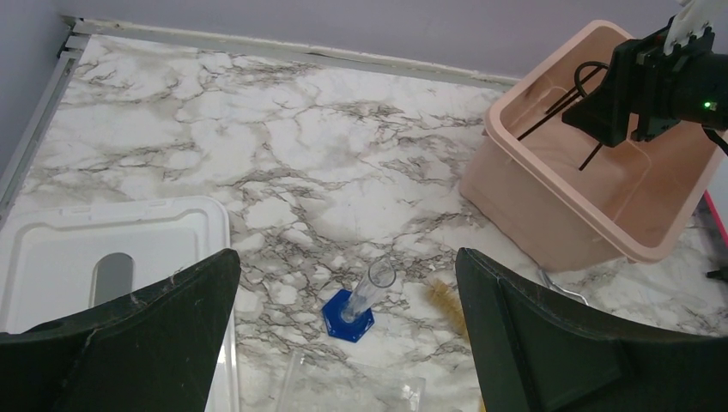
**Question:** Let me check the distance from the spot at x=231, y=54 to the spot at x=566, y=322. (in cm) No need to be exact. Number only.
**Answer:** 57

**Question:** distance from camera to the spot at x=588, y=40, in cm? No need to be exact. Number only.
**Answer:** 47

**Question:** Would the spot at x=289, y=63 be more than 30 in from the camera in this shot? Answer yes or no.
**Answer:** No.

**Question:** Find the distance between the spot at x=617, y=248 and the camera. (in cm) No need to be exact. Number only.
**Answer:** 34

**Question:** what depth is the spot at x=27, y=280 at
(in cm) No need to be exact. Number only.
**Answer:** 35

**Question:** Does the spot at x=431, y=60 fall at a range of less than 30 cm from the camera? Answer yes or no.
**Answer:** No.

